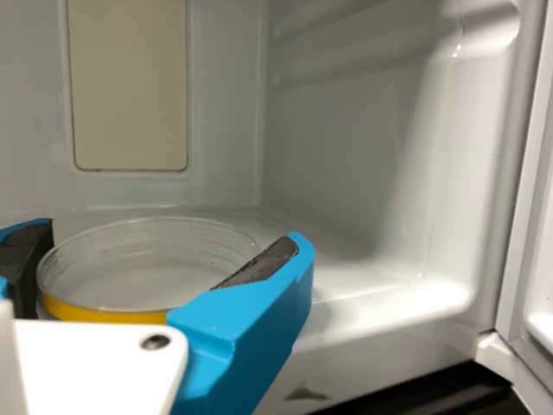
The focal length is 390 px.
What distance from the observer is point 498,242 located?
180 mm

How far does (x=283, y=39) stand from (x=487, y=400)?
0.925ft

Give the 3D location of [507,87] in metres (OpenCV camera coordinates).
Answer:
(0.099, -0.051, 0.167)

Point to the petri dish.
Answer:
(113,314)

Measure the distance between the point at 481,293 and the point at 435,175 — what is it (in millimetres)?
61

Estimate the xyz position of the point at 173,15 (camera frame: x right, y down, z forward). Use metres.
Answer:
(-0.080, -0.149, 0.306)

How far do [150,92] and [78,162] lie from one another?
79 millimetres

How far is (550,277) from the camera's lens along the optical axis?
0.540 ft

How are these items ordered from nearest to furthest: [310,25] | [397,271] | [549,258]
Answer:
[549,258]
[397,271]
[310,25]

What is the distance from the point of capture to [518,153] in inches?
6.74

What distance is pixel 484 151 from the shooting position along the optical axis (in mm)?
176

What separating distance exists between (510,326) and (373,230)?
0.088 metres

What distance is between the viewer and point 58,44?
0.281m

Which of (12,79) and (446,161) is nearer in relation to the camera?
(446,161)

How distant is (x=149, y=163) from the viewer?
1.058ft

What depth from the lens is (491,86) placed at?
0.171 m

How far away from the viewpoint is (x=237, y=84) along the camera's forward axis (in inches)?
13.28
